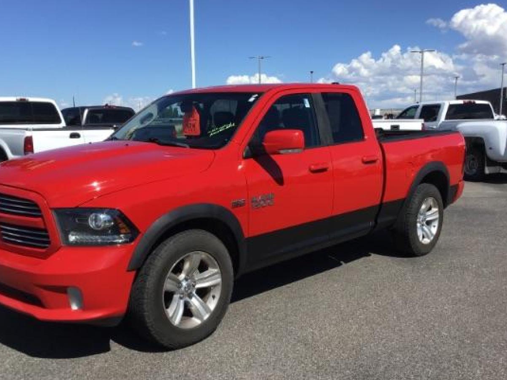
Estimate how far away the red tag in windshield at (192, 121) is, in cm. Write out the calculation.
Opposite edges: (193, 105), (193, 136)
Physical span ≈ 26.5 cm
Span in the image = 136 − 105 = 31 px
Focal length ≈ 510 px
Distance = focal length × physical span ÷ span in the image = 510 × 26.5 ÷ 31 = 436.0 cm
